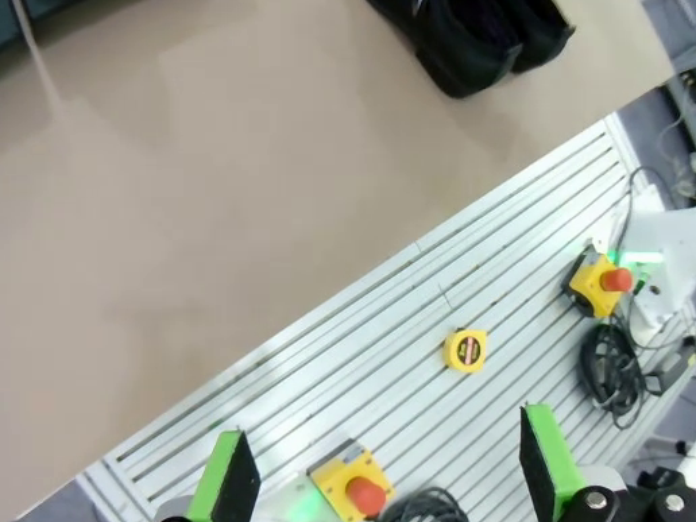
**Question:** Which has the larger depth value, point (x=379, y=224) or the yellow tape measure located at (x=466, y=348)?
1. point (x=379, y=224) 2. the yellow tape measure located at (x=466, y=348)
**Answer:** 2

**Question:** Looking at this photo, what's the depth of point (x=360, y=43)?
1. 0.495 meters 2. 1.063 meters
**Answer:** 1

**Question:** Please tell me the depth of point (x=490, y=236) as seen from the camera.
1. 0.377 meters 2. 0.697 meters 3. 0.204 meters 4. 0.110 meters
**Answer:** 2

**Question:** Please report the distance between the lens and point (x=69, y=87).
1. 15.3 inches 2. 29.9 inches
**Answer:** 1

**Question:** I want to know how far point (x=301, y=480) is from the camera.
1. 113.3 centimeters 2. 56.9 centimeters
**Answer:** 2

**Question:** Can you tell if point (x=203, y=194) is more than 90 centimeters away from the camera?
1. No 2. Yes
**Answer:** 1

